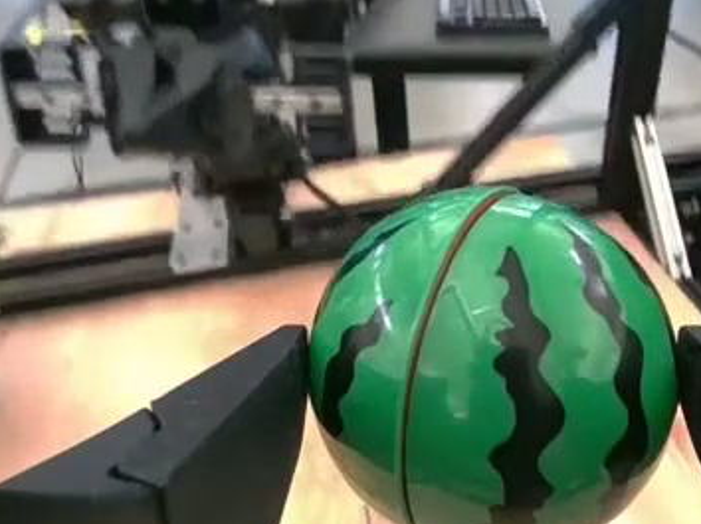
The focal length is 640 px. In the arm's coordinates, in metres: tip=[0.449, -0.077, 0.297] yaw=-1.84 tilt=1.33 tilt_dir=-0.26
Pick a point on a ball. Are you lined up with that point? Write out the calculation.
Ball: at (494, 372)
Spot straight below the gripper: (501, 360)
Offset right in the image ≈ -0.003 m
Offset up in the image ≈ -0.019 m
Image right, in the arm's axes = (cos(yaw), sin(yaw)) = (cos(-1.84), sin(-1.84)) = (-0.266, -0.964)
Image up, in the arm's axes = (-sin(yaw), cos(yaw)) = (0.964, -0.266)
Move = offset right * image right + offset up * image up = -0.003 * (-0.266, -0.964) + (-0.019) * (0.964, -0.266) = (-0.018, 0.008) m
New position = tip + move = (0.449, -0.077) + (-0.018, 0.008) = (0.431, -0.069) m
Length of the move = sqrt((-0.018)^2 + 0.008^2) = 0.01970 m
Lined up (within 0.02 m)? 0.01970 < 0.02, so yes
